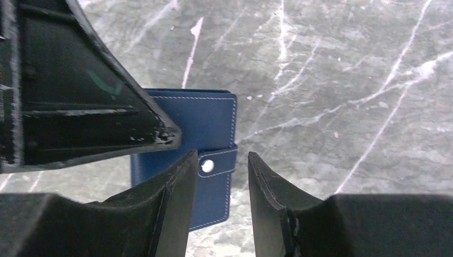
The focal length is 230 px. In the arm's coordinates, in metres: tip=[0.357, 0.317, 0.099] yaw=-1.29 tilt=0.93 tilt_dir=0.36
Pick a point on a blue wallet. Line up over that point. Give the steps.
Blue wallet: at (198, 109)
Spot straight below the gripper: (226, 154)
Error right in the picture ≈ -0.017 m
Error up in the picture ≈ 0.031 m
Picture right, in the arm's axes = (cos(yaw), sin(yaw)) = (cos(-1.29), sin(-1.29)) = (0.277, -0.961)
Picture up, in the arm's axes = (-sin(yaw), cos(yaw)) = (0.961, 0.277)
Move = error right · picture right + error up · picture up = -0.017 · (0.277, -0.961) + 0.031 · (0.961, 0.277) = (0.025, 0.025) m
Goal = tip + move = (0.357, 0.317) + (0.025, 0.025) = (0.382, 0.342) m
Distance to move = √(0.025² + 0.025²) = 0.035 m
Lined up to begin with (within 0.02 m)? 0.035 ≥ 0.02, so no
